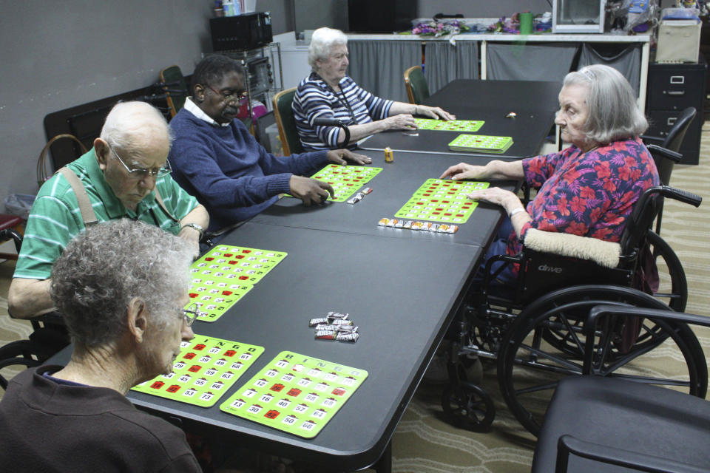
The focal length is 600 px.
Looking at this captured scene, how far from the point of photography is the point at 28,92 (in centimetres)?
409

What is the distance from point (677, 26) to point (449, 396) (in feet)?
13.5

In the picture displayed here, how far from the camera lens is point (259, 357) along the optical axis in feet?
4.64

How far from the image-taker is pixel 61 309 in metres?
1.02

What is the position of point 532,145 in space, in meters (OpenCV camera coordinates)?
(0.86, -0.44, 2.88)

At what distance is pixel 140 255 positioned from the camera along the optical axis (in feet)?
3.43

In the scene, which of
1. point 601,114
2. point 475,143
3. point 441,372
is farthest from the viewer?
point 475,143

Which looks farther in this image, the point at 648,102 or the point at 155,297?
the point at 648,102

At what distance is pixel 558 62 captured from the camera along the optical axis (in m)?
5.54

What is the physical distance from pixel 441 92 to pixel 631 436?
10.0ft

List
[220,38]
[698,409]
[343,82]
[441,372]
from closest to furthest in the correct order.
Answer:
[698,409]
[441,372]
[343,82]
[220,38]

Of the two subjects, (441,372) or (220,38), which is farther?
(220,38)

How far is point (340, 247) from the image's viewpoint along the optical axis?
195 centimetres

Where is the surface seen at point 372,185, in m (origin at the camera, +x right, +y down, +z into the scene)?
(0.07, -0.21, 2.50)

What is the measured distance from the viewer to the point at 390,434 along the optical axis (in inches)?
47.3

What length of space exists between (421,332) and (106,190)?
3.52 ft

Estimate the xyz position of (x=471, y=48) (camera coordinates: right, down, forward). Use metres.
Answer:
(1.13, -1.82, 5.79)

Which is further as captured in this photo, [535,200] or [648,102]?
[648,102]

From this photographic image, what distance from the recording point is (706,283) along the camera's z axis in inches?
125

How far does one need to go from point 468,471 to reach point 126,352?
1407mm

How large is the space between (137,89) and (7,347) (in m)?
3.59

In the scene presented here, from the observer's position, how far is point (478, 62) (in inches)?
230

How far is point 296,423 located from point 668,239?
128 inches
